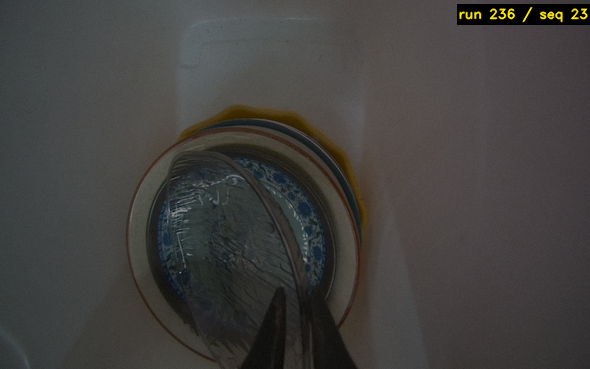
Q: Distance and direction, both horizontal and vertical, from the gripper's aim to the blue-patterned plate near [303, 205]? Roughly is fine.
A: right: 7 millimetres; up: 1 millimetre
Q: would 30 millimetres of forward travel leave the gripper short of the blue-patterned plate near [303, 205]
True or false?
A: true
